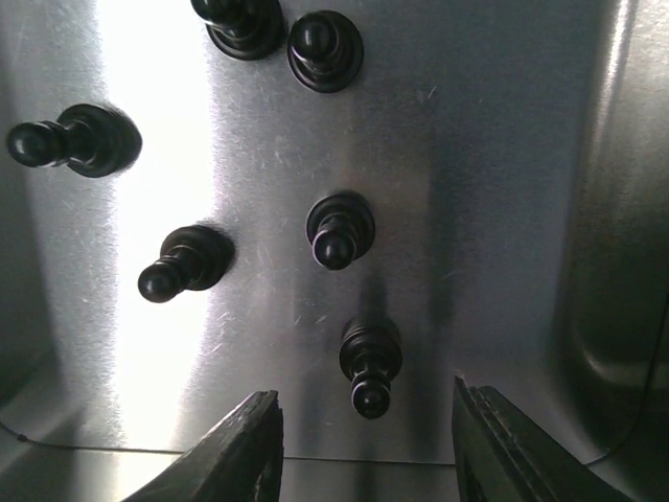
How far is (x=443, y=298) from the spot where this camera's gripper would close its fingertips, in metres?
0.033

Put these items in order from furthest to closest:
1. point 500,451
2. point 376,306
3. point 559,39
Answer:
point 376,306, point 559,39, point 500,451

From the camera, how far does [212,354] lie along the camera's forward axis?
12.0 cm

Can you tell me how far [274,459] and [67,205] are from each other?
77 millimetres

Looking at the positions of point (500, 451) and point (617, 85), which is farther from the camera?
point (617, 85)

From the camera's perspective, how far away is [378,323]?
0.373ft

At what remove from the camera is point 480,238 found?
0.105 m

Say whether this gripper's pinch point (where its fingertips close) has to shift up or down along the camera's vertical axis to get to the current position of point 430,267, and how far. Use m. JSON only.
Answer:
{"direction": "up", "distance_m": 0.031}

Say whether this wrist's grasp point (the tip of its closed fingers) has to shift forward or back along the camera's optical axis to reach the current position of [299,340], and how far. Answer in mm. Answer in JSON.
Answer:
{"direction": "forward", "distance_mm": 23}

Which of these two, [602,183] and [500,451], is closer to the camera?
[500,451]

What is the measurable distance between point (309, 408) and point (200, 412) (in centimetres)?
3.1

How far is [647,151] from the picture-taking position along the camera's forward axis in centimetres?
9.6

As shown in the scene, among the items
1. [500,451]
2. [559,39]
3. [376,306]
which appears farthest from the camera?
[376,306]

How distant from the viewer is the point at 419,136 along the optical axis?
10.0 cm

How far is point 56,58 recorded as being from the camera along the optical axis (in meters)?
0.102

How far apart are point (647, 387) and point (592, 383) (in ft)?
0.047

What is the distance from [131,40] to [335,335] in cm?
8.2

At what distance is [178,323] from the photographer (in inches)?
4.66

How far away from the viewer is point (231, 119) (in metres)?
0.102

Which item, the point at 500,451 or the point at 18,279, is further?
the point at 18,279

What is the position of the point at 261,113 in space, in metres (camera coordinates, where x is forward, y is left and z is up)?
(0.101, 0.016, 0.030)

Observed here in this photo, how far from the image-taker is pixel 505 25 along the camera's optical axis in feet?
0.303

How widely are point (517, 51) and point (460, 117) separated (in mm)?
18

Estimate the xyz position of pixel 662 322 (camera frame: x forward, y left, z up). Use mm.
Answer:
(107, -83, -18)

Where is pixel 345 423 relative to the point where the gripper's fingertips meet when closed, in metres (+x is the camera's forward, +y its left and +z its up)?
(0.029, 0.006, -0.013)

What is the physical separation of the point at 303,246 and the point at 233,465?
54mm

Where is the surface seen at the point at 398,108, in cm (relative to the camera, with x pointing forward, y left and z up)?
(9.9, -1.4, 3.2)
